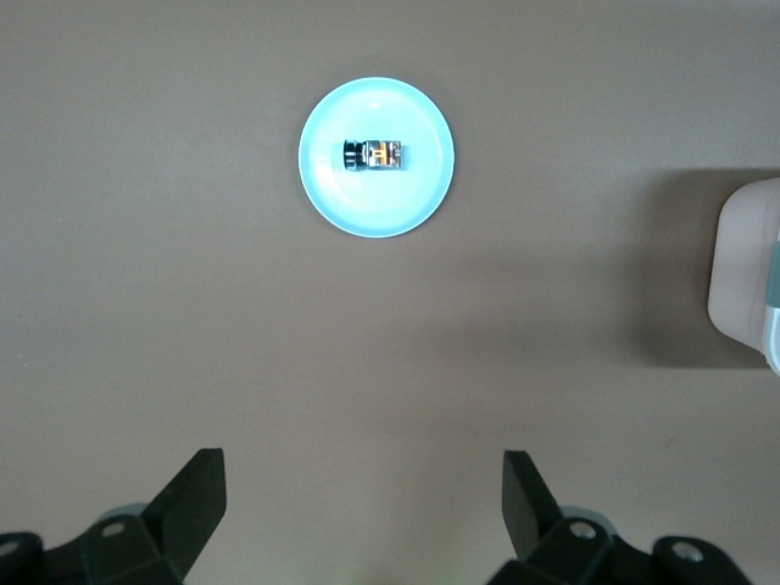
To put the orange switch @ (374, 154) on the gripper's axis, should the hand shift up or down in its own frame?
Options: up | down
up

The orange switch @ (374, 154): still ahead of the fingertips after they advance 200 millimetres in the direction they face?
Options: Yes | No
Yes

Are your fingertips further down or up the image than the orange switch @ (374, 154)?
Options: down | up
down

